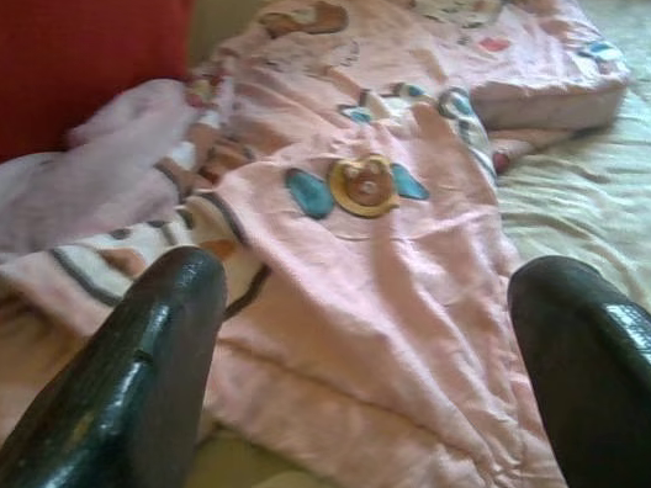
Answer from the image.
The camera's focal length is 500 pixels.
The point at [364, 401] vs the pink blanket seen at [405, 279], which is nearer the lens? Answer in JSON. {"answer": "point at [364, 401]"}
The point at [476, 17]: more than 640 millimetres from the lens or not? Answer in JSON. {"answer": true}
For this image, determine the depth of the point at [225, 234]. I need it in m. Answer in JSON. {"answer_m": 0.40}
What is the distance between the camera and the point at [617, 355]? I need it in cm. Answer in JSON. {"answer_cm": 7}
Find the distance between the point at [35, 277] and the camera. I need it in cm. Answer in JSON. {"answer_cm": 31}
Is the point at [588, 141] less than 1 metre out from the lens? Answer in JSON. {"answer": true}
